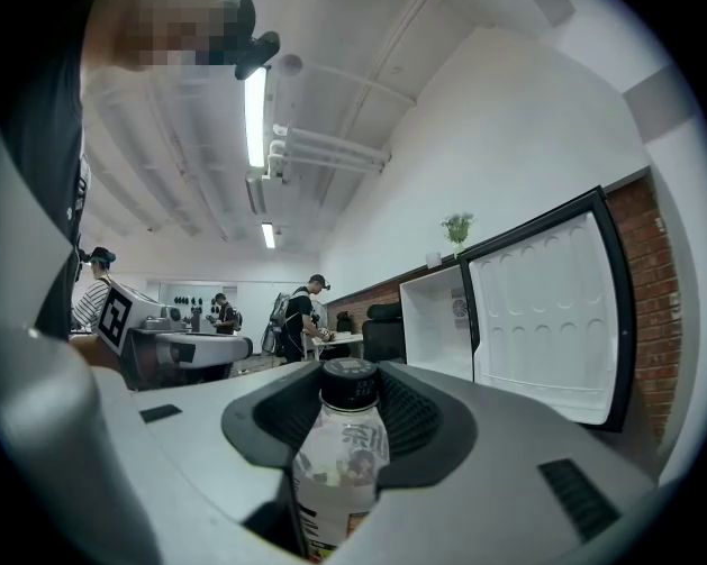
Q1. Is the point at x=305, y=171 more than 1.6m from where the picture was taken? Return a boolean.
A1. True

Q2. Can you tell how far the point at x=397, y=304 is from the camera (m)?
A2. 1.513m.

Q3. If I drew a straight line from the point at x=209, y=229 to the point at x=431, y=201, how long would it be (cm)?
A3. 577.1cm.

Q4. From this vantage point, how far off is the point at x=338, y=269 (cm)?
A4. 364.4cm.

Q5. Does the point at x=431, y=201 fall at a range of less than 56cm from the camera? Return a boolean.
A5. False

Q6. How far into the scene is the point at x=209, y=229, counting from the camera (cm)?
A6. 406.4cm.

